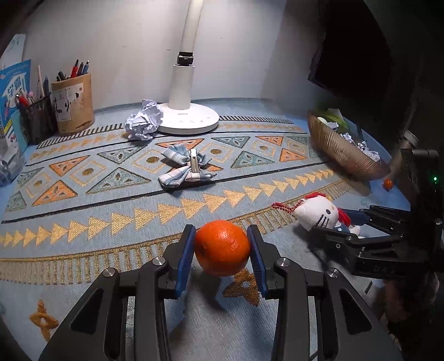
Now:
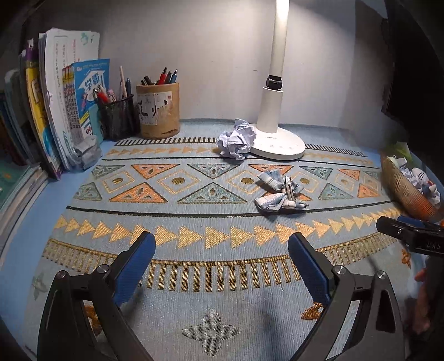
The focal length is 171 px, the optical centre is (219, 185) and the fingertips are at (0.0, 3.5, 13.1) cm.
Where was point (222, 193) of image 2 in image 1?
[127, 177]
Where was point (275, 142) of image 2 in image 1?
[186, 117]
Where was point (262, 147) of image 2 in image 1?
[170, 124]
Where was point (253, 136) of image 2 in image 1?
[159, 114]
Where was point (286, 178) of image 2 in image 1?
[191, 151]
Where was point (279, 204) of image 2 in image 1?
[181, 178]
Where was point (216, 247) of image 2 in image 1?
[122, 231]
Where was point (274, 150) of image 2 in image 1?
[184, 126]
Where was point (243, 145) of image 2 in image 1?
[148, 125]
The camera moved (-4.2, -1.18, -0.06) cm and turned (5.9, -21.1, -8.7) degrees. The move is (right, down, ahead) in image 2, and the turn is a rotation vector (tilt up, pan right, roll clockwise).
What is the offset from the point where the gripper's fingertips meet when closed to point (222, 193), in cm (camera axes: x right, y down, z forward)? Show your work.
Match in image 1: (127, 177)
Lens distortion: too large to triangulate
Depth: about 22.5 cm
Right of the camera = (x - centre x) * depth / focal length = (222 - 219) * 22.5 / 171 = 0.4 cm
Down from the camera = (y - centre y) * depth / focal length = (193 - 185) * 22.5 / 171 = 1.1 cm
Offset = (right, down, depth) - fingertips = (0.4, 1.1, 22.5) - (0.0, 3.5, 13.1) = (0.4, -2.4, 9.4) cm
Between the fingers? no
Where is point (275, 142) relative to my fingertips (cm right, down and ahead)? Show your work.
Match in image 1: (186, 117)
Lens distortion: too large to triangulate
Depth: about 32.6 cm
Right of the camera: about 11.4 cm
Down from the camera: about -8.8 cm
Offset = (right, down, depth) - fingertips = (11.4, -8.8, 32.6) - (0.0, 3.5, 13.1) = (11.4, -12.3, 19.5) cm
Between the fingers? no
